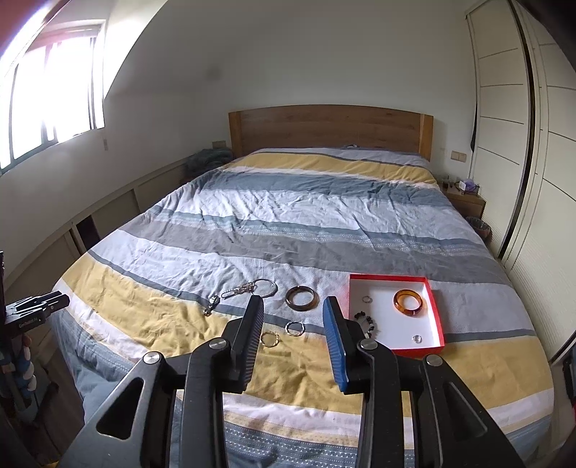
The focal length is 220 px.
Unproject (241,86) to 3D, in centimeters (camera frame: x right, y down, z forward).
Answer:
(-49.0, -150.9, 168.3)

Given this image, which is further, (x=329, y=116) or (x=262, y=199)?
(x=329, y=116)

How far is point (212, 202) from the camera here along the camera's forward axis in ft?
3.539

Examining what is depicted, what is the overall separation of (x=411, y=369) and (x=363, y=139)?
6.366 ft

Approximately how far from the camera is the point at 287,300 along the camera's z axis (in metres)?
0.516

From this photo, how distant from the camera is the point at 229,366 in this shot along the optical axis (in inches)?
2.64

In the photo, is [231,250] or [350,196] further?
[350,196]

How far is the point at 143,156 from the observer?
4.732 feet

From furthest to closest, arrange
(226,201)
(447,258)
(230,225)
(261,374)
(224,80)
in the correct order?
(224,80) → (226,201) → (230,225) → (447,258) → (261,374)

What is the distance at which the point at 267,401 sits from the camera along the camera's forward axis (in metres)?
0.317

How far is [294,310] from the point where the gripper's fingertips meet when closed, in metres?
0.383

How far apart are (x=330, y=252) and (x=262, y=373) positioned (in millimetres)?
410

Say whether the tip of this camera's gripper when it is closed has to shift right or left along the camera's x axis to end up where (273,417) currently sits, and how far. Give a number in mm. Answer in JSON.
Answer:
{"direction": "left", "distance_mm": 33}

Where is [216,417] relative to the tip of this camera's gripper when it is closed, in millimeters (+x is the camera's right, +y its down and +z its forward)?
(-22, 10, -86)

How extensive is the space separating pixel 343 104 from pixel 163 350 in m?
1.995

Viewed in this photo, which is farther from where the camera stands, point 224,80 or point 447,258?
point 224,80

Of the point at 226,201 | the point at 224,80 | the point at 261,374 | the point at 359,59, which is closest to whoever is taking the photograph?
the point at 261,374

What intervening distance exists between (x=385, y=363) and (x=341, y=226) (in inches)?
30.24

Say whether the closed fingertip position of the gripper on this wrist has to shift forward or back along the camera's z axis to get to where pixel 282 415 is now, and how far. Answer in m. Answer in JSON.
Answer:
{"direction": "forward", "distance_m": 0.152}

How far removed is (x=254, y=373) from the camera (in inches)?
14.17

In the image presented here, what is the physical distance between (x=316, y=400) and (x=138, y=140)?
200.5 centimetres

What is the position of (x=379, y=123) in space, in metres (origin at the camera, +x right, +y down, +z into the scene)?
(0.724, -1.018, 1.557)

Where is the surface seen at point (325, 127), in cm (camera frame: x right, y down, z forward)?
(27.8, -100.7, 169.9)

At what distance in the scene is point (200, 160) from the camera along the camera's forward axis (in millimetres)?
1898

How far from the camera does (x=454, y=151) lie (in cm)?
150.3

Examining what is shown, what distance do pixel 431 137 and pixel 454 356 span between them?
1.822 m

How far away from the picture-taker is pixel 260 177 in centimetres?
138.7
